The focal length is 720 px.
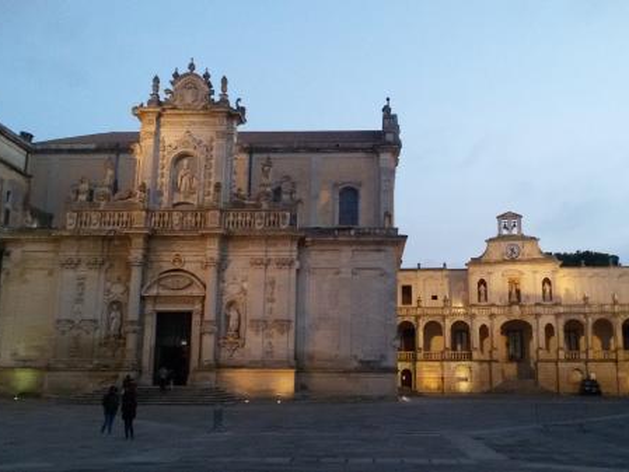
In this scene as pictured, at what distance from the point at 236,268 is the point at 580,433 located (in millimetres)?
20992

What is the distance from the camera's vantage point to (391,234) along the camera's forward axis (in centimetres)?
3752

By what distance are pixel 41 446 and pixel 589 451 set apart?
12.3 meters

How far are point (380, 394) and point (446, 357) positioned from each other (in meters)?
29.2

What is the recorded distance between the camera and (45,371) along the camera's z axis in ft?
122

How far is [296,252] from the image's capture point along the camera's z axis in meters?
36.8

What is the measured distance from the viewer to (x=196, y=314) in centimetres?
3665

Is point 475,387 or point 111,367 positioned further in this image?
point 475,387

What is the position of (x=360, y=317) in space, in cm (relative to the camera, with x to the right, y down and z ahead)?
(240, 421, 3711)

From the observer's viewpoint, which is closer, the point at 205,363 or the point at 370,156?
the point at 205,363

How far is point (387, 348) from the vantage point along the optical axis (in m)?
36.8

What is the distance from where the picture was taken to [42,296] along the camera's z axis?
3909 centimetres

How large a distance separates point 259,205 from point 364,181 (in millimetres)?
7419

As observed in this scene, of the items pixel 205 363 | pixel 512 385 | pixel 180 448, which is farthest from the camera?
pixel 512 385

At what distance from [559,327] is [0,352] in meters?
46.3

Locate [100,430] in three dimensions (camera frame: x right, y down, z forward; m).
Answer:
(-6.13, 5.58, 20.94)

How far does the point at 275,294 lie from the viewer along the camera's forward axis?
1439 inches

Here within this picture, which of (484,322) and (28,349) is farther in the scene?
(484,322)

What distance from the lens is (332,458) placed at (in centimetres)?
1398

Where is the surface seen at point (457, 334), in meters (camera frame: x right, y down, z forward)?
(13.62, 9.35, 67.70)

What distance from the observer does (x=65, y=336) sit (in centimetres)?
3733

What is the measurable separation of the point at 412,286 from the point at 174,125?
35.4 meters

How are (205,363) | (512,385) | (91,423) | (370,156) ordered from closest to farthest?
(91,423) → (205,363) → (370,156) → (512,385)
